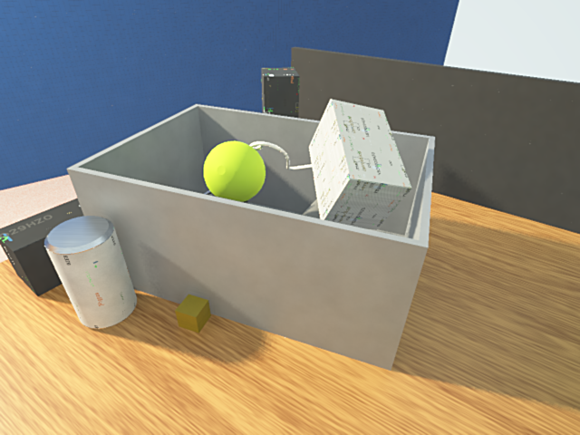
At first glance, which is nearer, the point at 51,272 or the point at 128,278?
the point at 128,278

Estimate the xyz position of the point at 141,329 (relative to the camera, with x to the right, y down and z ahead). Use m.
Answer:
(-0.176, 0.133, 0.421)

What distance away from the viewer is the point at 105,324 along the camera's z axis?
16.30 inches

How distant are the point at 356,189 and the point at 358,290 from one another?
0.324 feet

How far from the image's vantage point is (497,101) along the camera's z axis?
0.751 meters

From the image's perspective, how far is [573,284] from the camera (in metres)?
0.497

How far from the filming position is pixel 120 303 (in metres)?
0.413

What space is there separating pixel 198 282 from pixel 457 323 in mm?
318

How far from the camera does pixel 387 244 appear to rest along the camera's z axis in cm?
29.8

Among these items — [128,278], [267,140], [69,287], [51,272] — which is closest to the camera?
[69,287]

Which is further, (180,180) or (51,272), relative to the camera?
(180,180)

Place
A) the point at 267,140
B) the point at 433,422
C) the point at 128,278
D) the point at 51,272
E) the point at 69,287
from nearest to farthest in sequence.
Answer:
the point at 433,422 < the point at 69,287 < the point at 128,278 < the point at 51,272 < the point at 267,140

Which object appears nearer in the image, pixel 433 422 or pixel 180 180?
pixel 433 422

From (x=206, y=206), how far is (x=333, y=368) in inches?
8.66

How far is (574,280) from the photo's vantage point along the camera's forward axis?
0.503 metres

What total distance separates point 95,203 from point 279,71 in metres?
0.451

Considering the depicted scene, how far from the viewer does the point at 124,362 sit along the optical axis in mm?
384

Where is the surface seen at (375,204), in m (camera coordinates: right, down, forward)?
(0.091, -0.014, 0.378)

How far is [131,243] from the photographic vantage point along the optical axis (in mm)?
422

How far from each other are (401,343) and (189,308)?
24.8 centimetres

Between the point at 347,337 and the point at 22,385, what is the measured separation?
0.337 metres

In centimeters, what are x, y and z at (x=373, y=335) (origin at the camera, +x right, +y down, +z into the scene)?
(8.6, 12.1, 36.2)

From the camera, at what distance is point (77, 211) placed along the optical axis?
1.603ft
